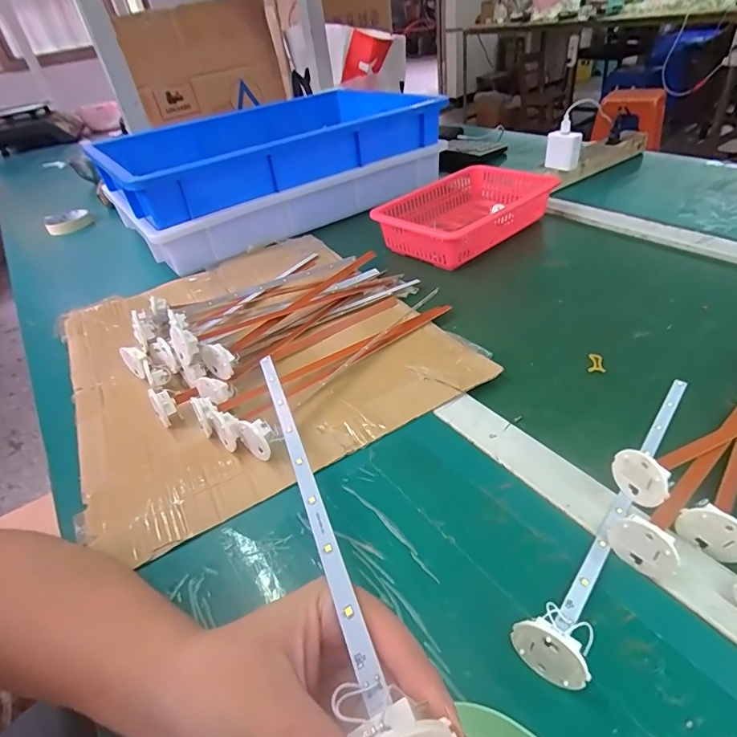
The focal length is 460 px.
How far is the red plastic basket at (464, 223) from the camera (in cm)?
69.3
